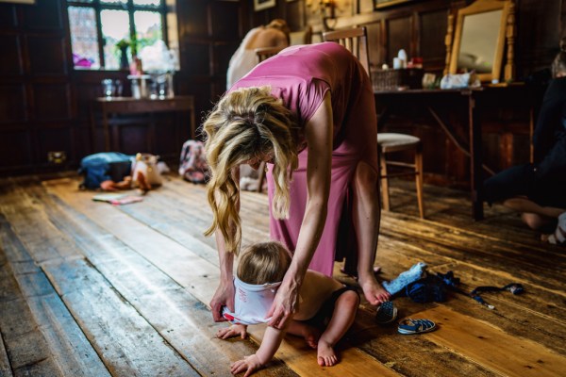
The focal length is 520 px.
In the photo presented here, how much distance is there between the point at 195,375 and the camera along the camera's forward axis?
1.47 meters

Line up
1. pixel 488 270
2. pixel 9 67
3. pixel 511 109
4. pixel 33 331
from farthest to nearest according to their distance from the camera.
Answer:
pixel 9 67
pixel 511 109
pixel 488 270
pixel 33 331

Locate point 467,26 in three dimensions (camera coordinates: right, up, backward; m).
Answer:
(1.31, 1.15, -3.69)

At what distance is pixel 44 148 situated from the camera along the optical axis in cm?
554

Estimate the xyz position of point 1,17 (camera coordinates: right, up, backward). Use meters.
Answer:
(-2.77, 1.69, -5.12)

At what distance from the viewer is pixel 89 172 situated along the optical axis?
15.0ft

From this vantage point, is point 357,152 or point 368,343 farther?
point 357,152

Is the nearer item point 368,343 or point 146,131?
point 368,343

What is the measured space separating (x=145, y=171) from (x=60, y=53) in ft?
6.49

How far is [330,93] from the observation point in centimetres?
149

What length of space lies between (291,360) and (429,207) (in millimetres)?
2139

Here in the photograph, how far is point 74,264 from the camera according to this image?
2.50m

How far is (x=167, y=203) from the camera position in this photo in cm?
391

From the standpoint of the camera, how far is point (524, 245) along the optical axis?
258cm

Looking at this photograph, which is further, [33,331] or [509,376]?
[33,331]

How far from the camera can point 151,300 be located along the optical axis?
2043 mm

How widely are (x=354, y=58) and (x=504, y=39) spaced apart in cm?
202

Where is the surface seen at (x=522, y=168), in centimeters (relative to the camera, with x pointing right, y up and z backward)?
(126, 11, -274)

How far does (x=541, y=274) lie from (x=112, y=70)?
16.2 feet

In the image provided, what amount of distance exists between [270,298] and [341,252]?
0.71m

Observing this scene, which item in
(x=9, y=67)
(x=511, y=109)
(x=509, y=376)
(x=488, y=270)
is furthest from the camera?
(x=9, y=67)

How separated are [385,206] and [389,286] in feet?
4.66

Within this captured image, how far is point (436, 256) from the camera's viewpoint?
246 centimetres
